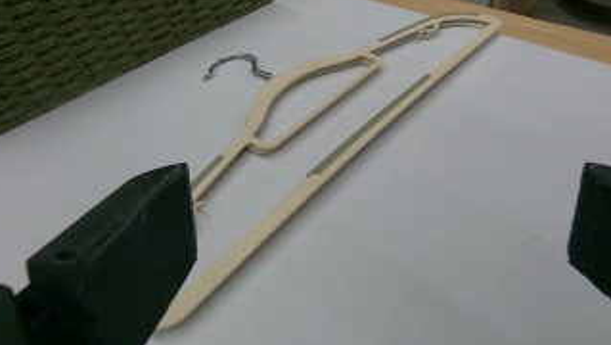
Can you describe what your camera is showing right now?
A cream-coloured plastic clothes hanger with a metal hook and grey strips is lying on a white surface. A dark green woven item sits in the upper left corner, and a strip of light wood shows along the far edge. The dark jaws of my gripper are visible at the left and right sides.
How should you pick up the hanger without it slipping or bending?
I should close my jaws gently across one of its thin bars, near the middle so it stays balanced, and lift slowly.
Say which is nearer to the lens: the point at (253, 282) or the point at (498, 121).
point at (253, 282)
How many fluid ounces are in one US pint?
There are 16 US fluid ounces in one US pint.
